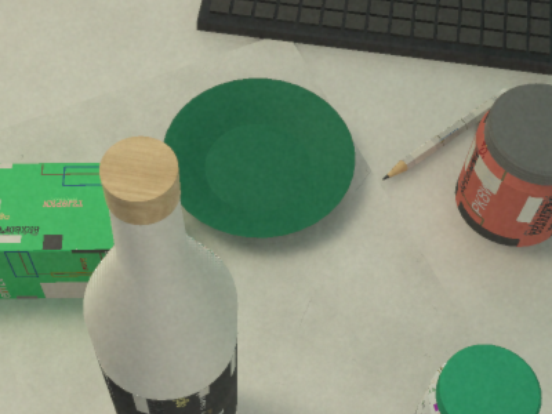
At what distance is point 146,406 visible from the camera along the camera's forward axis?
464mm

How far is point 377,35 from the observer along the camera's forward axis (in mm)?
774

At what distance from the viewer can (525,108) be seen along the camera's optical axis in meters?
0.634

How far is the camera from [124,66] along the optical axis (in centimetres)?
76.4

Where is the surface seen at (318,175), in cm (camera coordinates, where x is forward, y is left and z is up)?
(70.2, -3.2, 2.3)

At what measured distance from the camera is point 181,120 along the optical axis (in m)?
0.710

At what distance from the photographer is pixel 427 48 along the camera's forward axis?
0.769m

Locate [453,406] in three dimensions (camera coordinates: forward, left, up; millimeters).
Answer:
(491, -96, -108)

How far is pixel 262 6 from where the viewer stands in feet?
2.566

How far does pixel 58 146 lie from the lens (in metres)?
0.716

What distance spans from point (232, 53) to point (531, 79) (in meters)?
0.249

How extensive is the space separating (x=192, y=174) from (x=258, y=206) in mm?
56

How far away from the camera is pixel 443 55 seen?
2.531 ft

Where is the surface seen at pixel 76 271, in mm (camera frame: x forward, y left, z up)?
(612, 136, -43)
